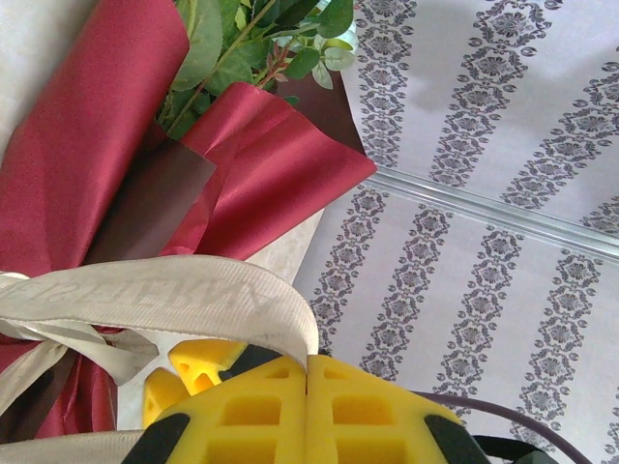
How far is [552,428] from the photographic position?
62.5 centimetres

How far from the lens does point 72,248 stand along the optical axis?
177 mm

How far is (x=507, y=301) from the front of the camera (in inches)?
27.33

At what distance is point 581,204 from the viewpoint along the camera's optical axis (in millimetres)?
620

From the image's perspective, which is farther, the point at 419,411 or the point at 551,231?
the point at 551,231

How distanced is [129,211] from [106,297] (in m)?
0.09

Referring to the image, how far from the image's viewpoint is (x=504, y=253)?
0.72 metres

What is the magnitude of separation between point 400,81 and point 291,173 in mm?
340

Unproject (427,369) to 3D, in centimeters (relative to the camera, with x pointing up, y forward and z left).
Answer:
(-24.4, 68.7, -22.5)

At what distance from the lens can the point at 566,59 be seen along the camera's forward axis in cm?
39.5

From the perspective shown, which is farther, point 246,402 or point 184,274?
point 184,274

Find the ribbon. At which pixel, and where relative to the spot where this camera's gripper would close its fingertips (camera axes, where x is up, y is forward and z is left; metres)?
(145,295), offset (0.018, 0.010, 0.044)

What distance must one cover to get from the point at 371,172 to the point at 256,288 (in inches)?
8.92

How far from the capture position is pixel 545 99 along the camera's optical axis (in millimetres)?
455

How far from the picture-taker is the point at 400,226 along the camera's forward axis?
30.41 inches

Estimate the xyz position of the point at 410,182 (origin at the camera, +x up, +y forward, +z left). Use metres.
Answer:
(0.108, 0.770, -0.218)

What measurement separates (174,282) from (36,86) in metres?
0.14
